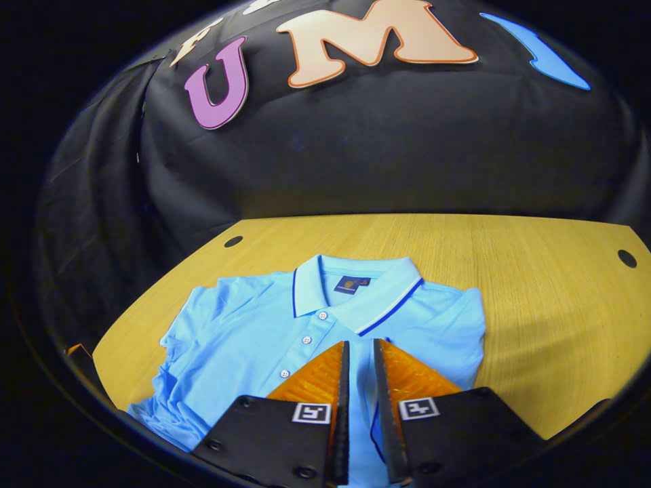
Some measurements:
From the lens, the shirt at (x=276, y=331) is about 23 centimeters away.
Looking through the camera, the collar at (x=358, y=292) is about 25 centimeters away.
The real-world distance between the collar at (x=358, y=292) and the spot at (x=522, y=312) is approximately 20 centimeters.
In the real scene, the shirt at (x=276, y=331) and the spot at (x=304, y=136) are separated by 41 centimeters, point to point.
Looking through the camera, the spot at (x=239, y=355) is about 20 centimeters away.
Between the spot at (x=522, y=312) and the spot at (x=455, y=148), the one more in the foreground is the spot at (x=522, y=312).
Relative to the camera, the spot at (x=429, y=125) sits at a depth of 29 centimeters.
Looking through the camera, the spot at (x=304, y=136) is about 40 centimeters away.
